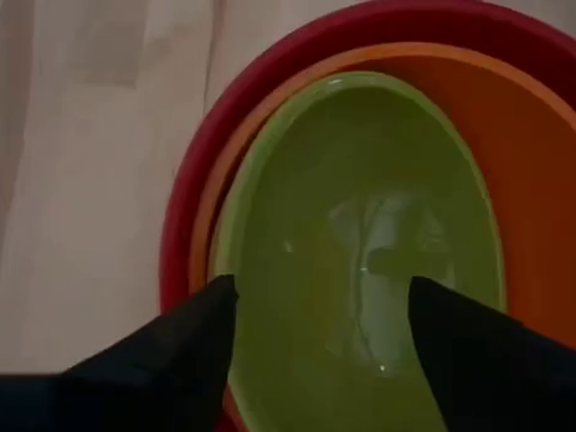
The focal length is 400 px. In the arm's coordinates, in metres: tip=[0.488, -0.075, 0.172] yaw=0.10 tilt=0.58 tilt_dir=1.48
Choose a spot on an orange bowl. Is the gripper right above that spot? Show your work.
Orange bowl: at (575, 255)
Going straight down, the gripper lands at: (282, 309)
Offset right in the picture ≈ 0.146 m
Offset up in the picture ≈ 0.027 m
Picture right, in the arm's axes = (cos(yaw), sin(yaw)) = (cos(0.10), sin(0.10)) = (0.995, 0.100)
Picture up, in the arm's axes = (-sin(yaw), cos(yaw)) = (-0.100, 0.995)
Move = offset right × picture right + offset up × picture up = 0.146 × (0.995, 0.100) + 0.027 × (-0.100, 0.995) = (0.143, 0.041) m
Target = tip + move = (0.488, -0.075) + (0.143, 0.041) = (0.631, -0.034) m
Distance to move = √(0.143² + 0.041²) = 0.149 m
Lined up (within 0.02 m)? 0.149 ≥ 0.02, so no
